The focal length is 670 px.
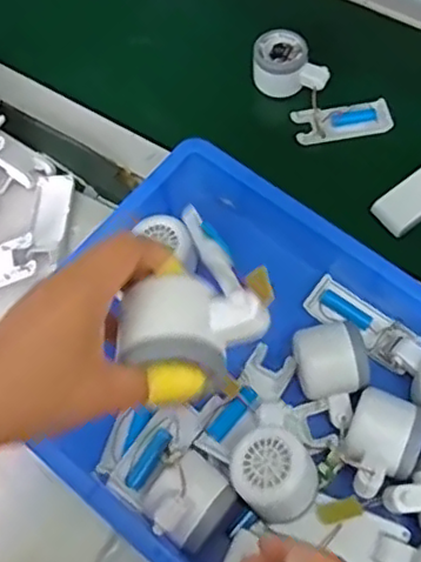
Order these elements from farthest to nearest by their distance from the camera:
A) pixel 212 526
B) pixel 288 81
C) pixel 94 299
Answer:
pixel 288 81, pixel 212 526, pixel 94 299

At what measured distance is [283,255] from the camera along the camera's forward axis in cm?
63.7

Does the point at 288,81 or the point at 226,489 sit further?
the point at 288,81

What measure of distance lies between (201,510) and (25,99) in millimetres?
495

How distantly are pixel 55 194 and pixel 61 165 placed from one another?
0.121 ft

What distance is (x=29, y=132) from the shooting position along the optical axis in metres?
0.704

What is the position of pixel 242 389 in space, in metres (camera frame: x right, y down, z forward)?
(0.028, 0.090, 0.583)

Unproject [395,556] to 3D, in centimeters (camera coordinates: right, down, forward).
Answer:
(13.7, 20.1, 51.5)

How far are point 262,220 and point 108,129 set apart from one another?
0.217m

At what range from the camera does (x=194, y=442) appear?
56.3 cm

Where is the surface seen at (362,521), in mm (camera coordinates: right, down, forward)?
(117, 181, 530)

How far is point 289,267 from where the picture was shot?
25.10 inches

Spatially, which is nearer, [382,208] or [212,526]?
[212,526]

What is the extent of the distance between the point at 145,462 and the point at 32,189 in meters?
0.296

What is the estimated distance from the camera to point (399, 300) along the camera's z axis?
1.960ft

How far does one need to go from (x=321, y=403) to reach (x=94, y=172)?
33.1 centimetres

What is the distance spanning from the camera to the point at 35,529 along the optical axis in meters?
0.581

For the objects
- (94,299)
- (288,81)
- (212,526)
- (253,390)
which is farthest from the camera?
(288,81)

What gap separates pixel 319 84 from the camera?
0.706 m

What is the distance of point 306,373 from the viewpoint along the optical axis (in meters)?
0.557

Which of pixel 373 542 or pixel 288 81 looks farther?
pixel 288 81

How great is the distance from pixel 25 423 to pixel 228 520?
0.769 ft

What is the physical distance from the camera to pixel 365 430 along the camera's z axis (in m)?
0.530
